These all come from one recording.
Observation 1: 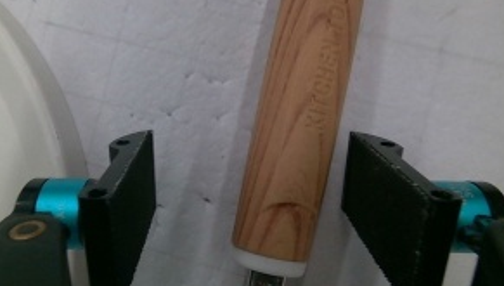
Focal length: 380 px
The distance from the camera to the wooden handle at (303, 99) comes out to 92 mm.
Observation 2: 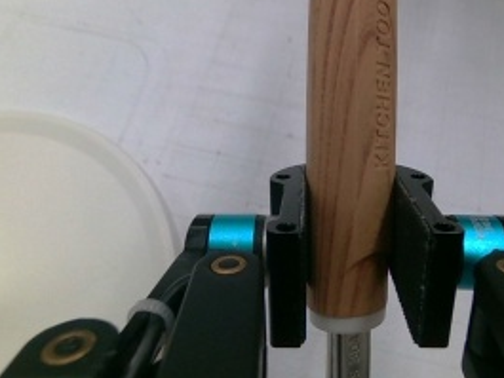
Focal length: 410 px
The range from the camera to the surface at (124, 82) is 259 mm.
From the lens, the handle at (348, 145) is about 77 mm away.
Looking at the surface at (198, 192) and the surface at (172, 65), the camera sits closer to the surface at (198, 192).
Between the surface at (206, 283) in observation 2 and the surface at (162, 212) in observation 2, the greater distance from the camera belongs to the surface at (162, 212) in observation 2.
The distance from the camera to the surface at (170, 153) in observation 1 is 111 mm.
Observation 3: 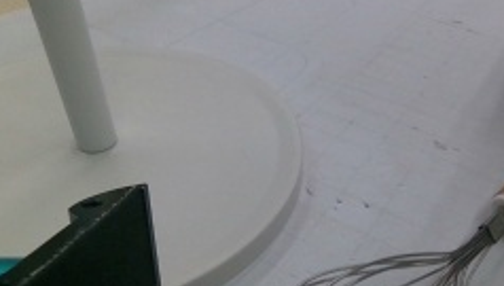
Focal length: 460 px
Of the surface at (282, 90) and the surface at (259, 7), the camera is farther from the surface at (259, 7).
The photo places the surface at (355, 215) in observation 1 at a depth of 92 mm.
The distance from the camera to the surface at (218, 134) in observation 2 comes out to 239 mm.
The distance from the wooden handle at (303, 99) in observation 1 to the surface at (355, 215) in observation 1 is 30 mm.
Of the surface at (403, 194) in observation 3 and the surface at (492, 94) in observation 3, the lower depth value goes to the surface at (403, 194) in observation 3.
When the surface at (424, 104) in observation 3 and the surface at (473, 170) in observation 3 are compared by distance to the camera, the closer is the surface at (473, 170) in observation 3.
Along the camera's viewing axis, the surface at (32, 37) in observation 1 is 111 mm out.
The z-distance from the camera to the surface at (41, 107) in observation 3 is 273 mm.
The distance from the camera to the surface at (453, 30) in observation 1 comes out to 115 mm.
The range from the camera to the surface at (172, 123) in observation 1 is 112 mm.
